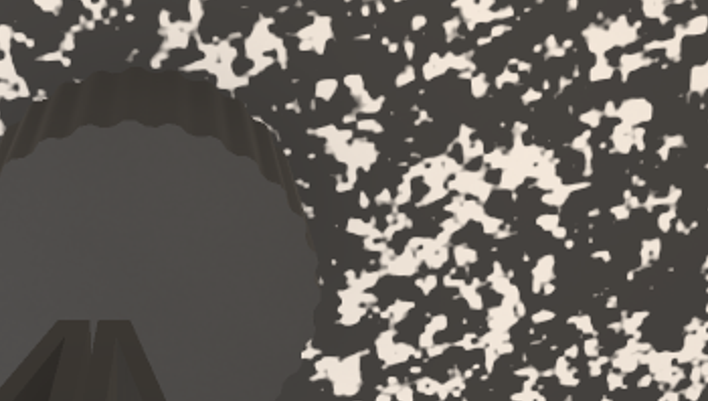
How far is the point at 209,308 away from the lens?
0.15 metres

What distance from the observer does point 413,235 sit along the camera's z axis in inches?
7.33

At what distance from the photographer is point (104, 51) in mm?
167

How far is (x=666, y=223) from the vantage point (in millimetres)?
192

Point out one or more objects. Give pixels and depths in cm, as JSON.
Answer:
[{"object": "cap", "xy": [142, 242], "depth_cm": 15.0}]
